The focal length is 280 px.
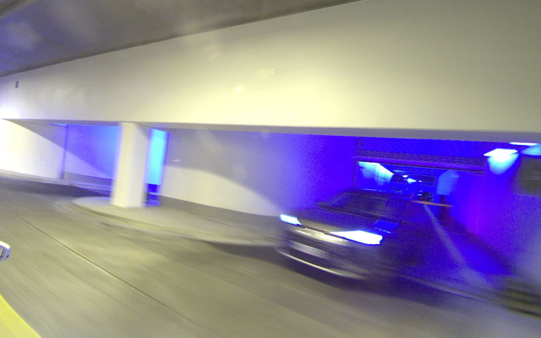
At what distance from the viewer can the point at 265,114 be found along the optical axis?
5338mm

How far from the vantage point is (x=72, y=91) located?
9492 mm

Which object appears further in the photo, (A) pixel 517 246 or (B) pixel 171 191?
(B) pixel 171 191

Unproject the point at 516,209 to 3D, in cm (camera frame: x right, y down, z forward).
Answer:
(538, 71, 611)

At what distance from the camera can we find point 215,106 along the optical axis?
6008 millimetres

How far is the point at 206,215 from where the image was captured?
8.06 meters

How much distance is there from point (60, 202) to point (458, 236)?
1367 centimetres

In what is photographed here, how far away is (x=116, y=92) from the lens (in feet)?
26.2

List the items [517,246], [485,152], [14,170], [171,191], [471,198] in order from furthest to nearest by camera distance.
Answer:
1. [14,170]
2. [471,198]
3. [485,152]
4. [171,191]
5. [517,246]

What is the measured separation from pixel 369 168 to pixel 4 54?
16.7m

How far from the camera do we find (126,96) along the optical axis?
7746 mm

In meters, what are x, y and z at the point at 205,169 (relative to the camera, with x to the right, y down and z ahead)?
(-1.94, -0.20, 8.15)

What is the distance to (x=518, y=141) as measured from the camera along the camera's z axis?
3.83 m

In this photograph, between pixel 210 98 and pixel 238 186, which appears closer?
pixel 210 98

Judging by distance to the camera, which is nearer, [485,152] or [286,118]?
[286,118]

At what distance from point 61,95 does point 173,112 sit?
623cm

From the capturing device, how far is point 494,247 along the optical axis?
7.23 meters

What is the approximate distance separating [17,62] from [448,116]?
14.4m

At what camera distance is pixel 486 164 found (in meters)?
9.03

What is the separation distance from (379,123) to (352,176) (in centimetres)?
762

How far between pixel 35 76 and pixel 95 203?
7422 mm

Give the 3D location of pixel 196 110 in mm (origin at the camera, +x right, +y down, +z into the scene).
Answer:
(-1711, -1448, 6336)

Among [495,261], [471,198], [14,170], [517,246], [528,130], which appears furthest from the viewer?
[14,170]
